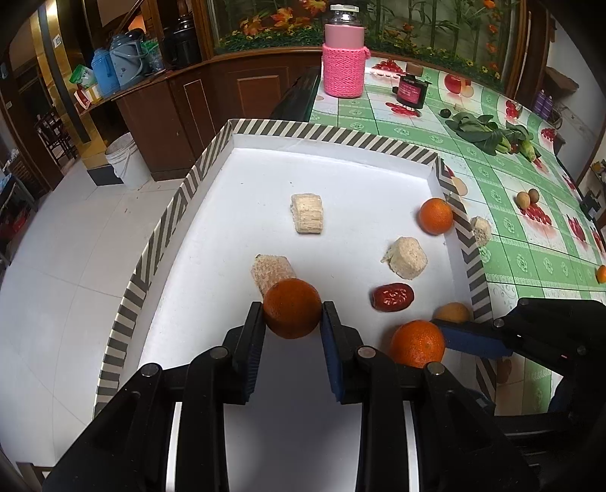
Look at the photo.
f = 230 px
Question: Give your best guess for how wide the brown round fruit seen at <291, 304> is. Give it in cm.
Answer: ~2.9cm

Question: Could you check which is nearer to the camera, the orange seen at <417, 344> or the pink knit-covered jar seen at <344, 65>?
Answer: the orange

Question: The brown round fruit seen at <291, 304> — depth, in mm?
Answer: ~107mm

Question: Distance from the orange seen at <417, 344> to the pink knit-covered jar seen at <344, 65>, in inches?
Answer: ~16.0in

